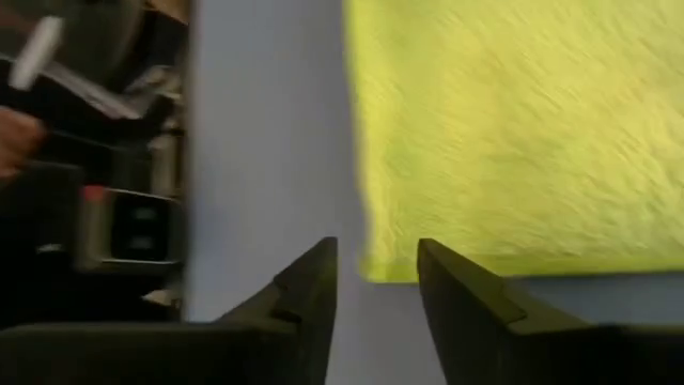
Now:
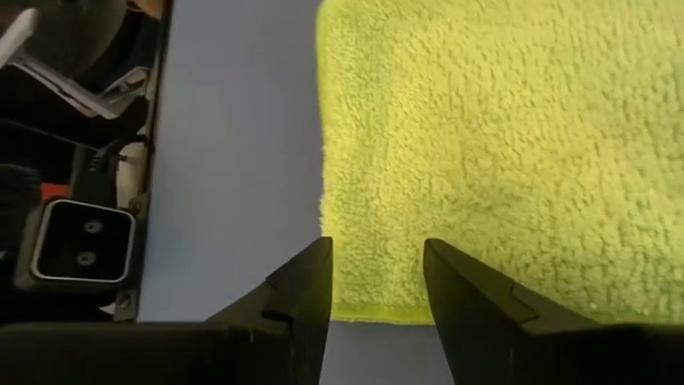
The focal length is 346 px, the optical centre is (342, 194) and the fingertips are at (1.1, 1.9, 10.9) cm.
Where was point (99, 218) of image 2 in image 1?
[147, 205]
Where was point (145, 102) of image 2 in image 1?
[167, 99]
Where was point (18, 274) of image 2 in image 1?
[79, 260]
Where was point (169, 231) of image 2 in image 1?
[211, 215]
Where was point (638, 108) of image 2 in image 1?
[680, 54]
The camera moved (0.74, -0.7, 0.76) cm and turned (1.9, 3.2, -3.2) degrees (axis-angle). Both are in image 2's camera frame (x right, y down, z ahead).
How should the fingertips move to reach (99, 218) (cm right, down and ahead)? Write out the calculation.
In image 1: (147, 205)
Lens distortion: small
Corrected for the turn = (147, 205) rotated by (-1.9, -3.2, 3.2) degrees = (120, 205)
Disparity in x = 120 - 99 = 21 px
Pixels from centre = 120 - 342 = -222 px
Depth = (focal length * move right - pixels from centre * move ahead) / disparity = (346 * 0.74 - (-222) * 0.76) / 21 = (256.04 - (-168.72)) / 21 = 424.76 / 21 = 20.2 cm
Right of the camera ~ -14.3 cm
Down from the camera ~ 1.5 cm
From the fingertips = (right, down, depth) - fingertips = (-14.3, 1.5, 20.2) - (1.1, 1.9, 10.9) = (-15.4, -0.4, 9.3) cm
If I closed now, would that point be between the fingertips? no
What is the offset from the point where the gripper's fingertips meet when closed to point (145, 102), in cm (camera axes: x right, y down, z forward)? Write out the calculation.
In image 1: (167, 99)
Lens distortion: small
Corrected for the turn = (167, 99) rotated by (-1.9, -3.2, 3.2) degrees = (149, 98)
Disparity in x = 149 - 145 = 4 px, too small to triangulate
Depth ~ 26.6 cm
Right of the camera ~ -15.3 cm
Down from the camera ~ -7.1 cm
From the fingertips = (right, down, depth) - fingertips = (-15.3, -7.1, 26.6) - (1.1, 1.9, 10.9) = (-16.4, -9.0, 15.7) cm
If I closed now, would that point be between the fingertips? no
